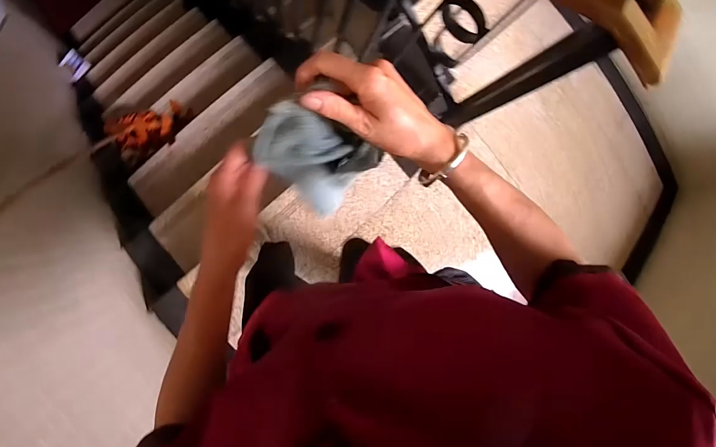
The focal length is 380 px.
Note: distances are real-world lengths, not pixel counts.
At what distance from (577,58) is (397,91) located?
39.6 cm

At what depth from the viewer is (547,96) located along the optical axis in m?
1.46

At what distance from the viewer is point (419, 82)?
1.10 meters

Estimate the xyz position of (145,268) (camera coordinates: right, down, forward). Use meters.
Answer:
(-0.815, 0.198, 1.318)

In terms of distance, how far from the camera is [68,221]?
3.198 ft

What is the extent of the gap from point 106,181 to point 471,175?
1704 millimetres

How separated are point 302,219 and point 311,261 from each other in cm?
14.8

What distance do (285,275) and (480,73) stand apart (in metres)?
1.04

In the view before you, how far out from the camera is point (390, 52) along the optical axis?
1.23 meters

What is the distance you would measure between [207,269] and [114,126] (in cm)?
156.5

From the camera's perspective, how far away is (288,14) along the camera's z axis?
1.18 metres

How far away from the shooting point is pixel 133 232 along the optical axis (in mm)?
1563

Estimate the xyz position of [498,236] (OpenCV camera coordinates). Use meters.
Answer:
(0.133, 0.015, 0.342)

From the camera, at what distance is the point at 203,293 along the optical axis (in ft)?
1.07

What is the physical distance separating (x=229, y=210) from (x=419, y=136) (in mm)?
173

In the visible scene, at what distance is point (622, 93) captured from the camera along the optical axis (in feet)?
5.17

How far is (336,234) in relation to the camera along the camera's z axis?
128.6 cm

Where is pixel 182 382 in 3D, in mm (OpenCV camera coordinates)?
(-161, 160, 317)
